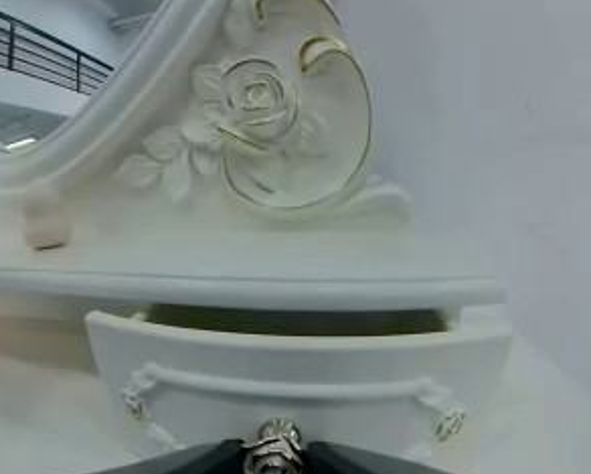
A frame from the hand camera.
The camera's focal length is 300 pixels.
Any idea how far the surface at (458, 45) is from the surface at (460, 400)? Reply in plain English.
Somewhere around 0.259 m.
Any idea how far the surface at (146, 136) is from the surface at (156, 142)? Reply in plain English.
Somewhere around 0.011 m.
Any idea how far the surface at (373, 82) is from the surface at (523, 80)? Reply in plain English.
Somewhere around 0.136 m.
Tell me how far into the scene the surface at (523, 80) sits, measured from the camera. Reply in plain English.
Maybe 0.225 m.
